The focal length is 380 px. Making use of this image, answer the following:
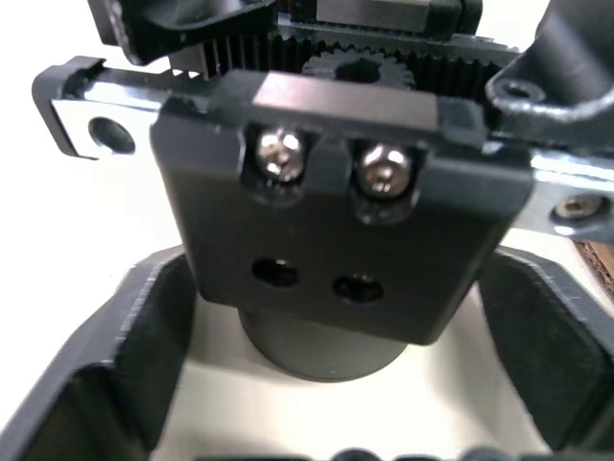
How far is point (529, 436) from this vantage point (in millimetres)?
78

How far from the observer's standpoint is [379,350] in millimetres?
75

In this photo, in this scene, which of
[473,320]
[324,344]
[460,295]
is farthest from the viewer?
[473,320]

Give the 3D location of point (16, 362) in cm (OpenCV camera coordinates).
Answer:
(-6.5, 3.0, 8.4)

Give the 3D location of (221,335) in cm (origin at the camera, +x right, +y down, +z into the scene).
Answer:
(-2.0, 2.5, 9.0)

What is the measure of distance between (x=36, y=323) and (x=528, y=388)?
108 millimetres

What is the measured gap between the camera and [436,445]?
0.253 ft

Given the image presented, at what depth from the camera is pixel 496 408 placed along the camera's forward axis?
0.082 m

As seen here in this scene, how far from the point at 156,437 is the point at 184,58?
66mm

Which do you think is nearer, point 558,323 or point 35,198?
point 558,323

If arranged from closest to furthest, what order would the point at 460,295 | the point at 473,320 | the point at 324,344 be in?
1. the point at 460,295
2. the point at 324,344
3. the point at 473,320

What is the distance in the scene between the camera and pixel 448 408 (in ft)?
0.268

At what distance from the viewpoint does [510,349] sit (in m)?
0.077

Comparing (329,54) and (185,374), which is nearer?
(329,54)

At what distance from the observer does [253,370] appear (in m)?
0.086

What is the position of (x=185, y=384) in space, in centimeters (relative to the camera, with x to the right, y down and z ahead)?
(-2.7, 3.4, 8.3)

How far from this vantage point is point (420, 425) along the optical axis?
0.080 metres

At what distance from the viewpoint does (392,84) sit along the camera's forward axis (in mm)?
53

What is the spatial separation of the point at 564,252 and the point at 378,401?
7.3 centimetres

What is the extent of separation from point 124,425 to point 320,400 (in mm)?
40

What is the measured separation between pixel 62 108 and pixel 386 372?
0.081 metres

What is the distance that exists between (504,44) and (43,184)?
0.133m
